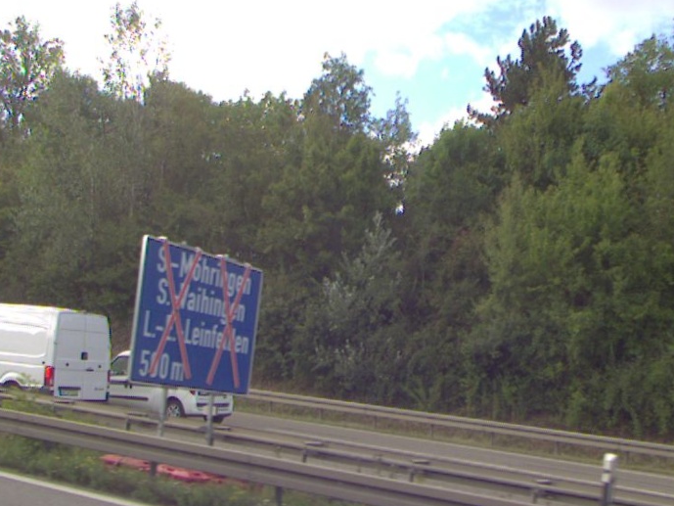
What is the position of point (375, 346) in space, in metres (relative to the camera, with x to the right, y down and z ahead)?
(1.39, 3.23, 34.31)

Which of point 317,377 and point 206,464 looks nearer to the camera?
point 206,464

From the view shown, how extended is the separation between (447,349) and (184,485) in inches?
893

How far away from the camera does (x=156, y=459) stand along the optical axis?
11.6 meters

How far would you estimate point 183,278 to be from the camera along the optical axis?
560 inches

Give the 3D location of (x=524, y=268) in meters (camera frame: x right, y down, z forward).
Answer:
(6.48, 0.54, 33.40)

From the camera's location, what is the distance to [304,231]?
37.1 m

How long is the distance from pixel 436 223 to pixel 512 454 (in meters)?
13.7

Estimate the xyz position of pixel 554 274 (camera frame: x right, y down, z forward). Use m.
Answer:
(7.13, 0.70, 31.74)

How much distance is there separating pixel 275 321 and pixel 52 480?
24.2 meters

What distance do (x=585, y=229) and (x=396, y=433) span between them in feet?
29.4

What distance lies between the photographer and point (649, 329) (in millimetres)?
30943

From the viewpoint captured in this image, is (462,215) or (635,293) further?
(462,215)

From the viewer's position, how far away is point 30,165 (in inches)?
1930

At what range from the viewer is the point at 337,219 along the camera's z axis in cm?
3741

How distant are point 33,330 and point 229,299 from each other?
9.10 m

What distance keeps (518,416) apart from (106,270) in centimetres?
1852

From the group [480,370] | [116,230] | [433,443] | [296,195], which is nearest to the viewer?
[433,443]

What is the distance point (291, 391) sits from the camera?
116 feet

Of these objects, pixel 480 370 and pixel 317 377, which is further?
pixel 317 377

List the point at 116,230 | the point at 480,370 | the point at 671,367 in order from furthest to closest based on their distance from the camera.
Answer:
1. the point at 116,230
2. the point at 480,370
3. the point at 671,367

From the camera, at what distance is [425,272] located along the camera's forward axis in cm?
3672

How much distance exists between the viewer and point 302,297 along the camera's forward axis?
35636 mm
